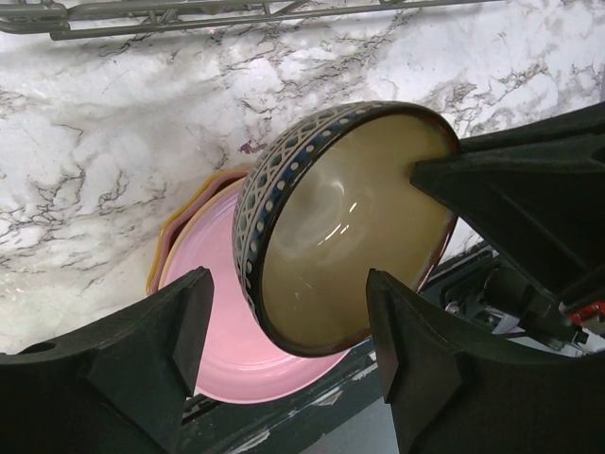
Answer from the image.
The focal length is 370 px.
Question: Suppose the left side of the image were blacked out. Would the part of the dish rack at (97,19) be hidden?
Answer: yes

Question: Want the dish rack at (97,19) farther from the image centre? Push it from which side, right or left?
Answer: right

